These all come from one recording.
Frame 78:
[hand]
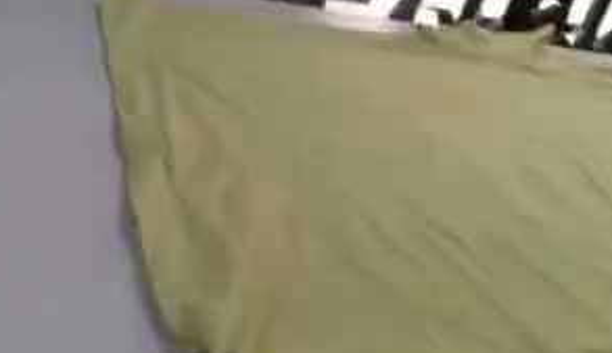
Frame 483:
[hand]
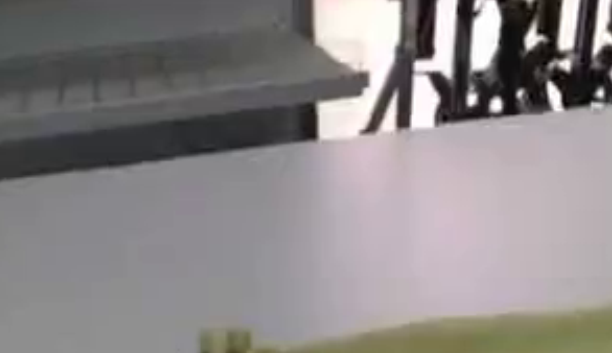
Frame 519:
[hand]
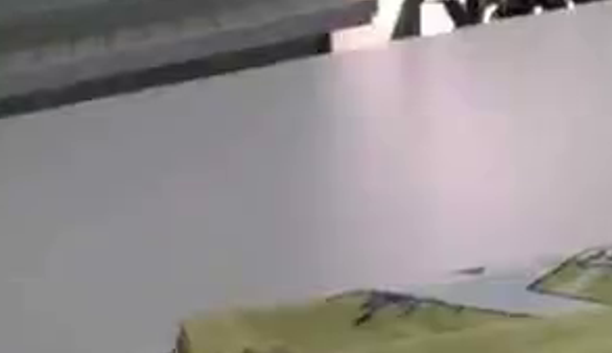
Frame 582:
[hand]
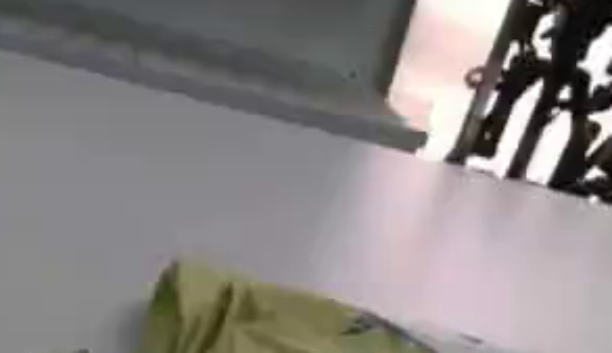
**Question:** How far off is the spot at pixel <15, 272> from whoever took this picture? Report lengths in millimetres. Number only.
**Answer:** 255

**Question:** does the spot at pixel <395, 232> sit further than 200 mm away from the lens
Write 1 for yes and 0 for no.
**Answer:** 1

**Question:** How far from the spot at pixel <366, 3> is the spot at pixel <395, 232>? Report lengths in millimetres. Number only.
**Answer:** 1034

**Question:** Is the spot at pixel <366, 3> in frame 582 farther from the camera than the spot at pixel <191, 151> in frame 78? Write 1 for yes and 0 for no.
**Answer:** 1

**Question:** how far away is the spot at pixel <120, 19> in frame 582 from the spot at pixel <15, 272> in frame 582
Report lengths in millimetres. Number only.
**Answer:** 1117

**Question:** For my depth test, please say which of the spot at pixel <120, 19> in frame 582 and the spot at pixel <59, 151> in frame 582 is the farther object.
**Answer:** spot at pixel <120, 19> in frame 582

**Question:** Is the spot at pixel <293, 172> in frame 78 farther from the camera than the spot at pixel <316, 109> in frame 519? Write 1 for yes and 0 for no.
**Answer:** 0

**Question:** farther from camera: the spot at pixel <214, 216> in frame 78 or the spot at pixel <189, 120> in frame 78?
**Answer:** spot at pixel <189, 120> in frame 78

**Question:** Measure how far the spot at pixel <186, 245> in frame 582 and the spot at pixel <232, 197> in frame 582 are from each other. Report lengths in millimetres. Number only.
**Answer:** 89

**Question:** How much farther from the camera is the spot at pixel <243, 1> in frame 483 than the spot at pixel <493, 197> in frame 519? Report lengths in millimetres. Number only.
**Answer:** 971

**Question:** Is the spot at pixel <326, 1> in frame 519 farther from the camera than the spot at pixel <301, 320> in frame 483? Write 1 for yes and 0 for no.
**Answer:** 1

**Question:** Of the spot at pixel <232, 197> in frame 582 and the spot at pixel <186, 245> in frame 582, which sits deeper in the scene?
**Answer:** spot at pixel <232, 197> in frame 582

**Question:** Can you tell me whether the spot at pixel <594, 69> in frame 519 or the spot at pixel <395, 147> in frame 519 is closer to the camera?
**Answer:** spot at pixel <395, 147> in frame 519

